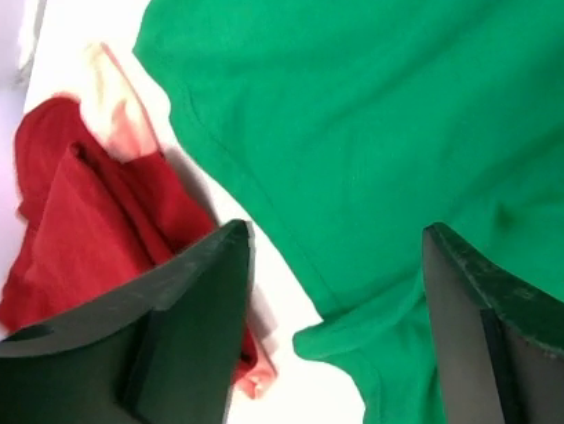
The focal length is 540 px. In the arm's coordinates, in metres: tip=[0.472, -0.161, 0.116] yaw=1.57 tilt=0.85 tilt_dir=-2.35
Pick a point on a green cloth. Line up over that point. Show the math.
Green cloth: at (515, 35)
Where the gripper would land: (476, 151)
Gap right in the image: about 0.014 m
Gap up in the image: about 0.046 m
Image right, in the arm's axes = (cos(yaw), sin(yaw)) = (cos(1.57), sin(1.57)) = (0.001, 1.000)
Image up, in the arm's axes = (-sin(yaw), cos(yaw)) = (-1.000, 0.001)
Move = gap right * image right + gap up * image up = 0.014 * (0.001, 1.000) + 0.046 * (-1.000, 0.001) = (-0.046, 0.014) m
Target = tip + move = (0.472, -0.161) + (-0.046, 0.014) = (0.426, -0.147) m
Length of the move = sqrt((-0.046)^2 + 0.014^2) = 0.048 m
Lined up before moving (within 0.02 m)? 0.048 >= 0.02, so no
